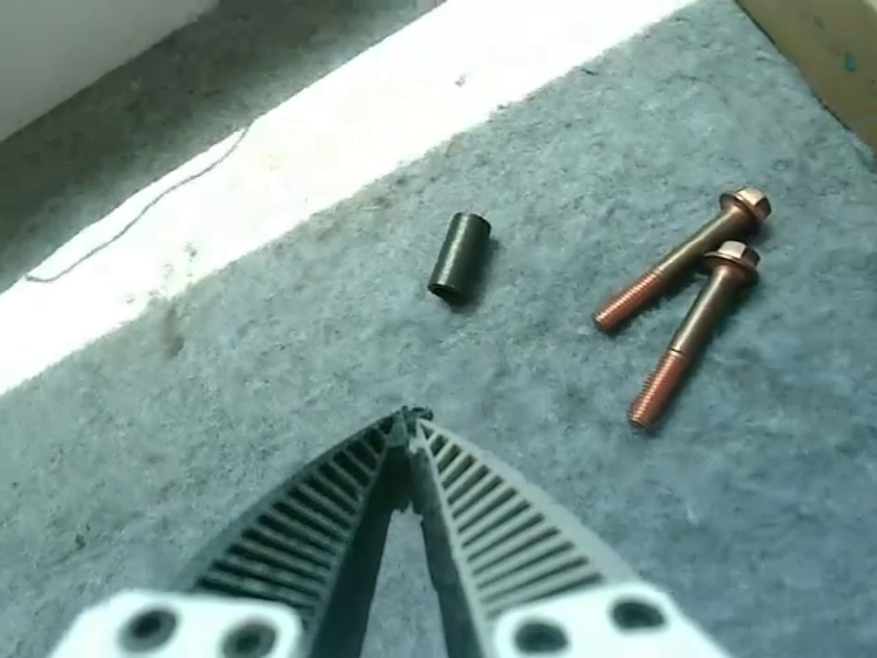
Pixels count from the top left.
For my lab report, what is the width of the loose black sleeve near (459, 258)?
about 0.7 inches

Give the depth of the loose black sleeve near (459, 258) relative to the camera.
about 9.9 inches

Need the loose black sleeve near (459, 258)'s length.
about 1.5 inches

